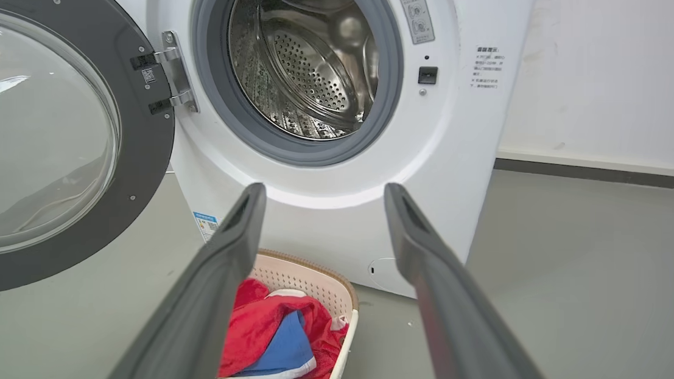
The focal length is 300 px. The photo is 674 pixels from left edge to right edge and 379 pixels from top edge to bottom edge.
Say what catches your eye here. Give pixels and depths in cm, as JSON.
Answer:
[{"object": "washing machine door", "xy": [139, 141], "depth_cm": 46.3}, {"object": "cream laundry basket", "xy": [346, 290], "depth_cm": 52.9}, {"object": "dark skirting", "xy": [595, 171], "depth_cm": 93.7}, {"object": "white washing machine", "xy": [450, 141], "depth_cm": 40.6}]

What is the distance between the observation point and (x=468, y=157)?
412 millimetres

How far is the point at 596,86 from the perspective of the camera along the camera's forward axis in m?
0.810

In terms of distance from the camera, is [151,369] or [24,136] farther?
[24,136]

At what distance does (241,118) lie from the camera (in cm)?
54.0

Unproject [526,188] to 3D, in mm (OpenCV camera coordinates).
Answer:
(576, -3, 943)

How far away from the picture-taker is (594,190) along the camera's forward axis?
3.009 feet

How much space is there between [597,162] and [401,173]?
0.809 metres

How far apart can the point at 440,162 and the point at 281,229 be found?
0.352 m

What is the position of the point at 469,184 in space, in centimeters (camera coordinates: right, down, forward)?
(18.6, -0.8, 43.5)

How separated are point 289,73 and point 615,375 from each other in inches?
37.18

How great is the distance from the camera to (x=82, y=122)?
1.286 feet

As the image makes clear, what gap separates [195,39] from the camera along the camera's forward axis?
0.452 metres

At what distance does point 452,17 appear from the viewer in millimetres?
331

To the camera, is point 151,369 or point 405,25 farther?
point 405,25

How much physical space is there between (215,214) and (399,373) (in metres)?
0.491

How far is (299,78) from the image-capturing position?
0.830m

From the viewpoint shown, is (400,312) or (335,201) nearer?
(335,201)
